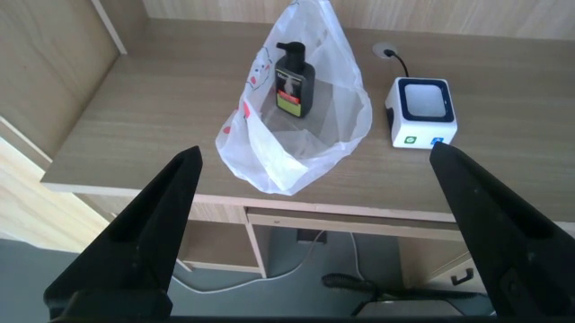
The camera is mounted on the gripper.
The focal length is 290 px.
**Question:** how far apart the spot at pixel [180, 61] and the spot at pixel [302, 204]
I need it in centimeters.
**Answer:** The distance is about 41.4 centimetres.

**Question:** What's the camera's distance to the bag at [301, 107]? I need it in centimeters.
**Answer:** About 52.1 centimetres.

**Question:** What's the z-distance of the spot at pixel [302, 204] from the camera? I need it in centimeters.
**Answer:** Roughly 45.4 centimetres.

**Question:** how far away is the spot at pixel [381, 146] from the camera in this shot
I need it in centimeters.
**Answer:** The spot at pixel [381, 146] sits about 51.4 centimetres away.

**Question:** Does the spot at pixel [330, 41] appear closer to the camera than the spot at pixel [359, 123] in this picture? True or false?
**Answer:** False

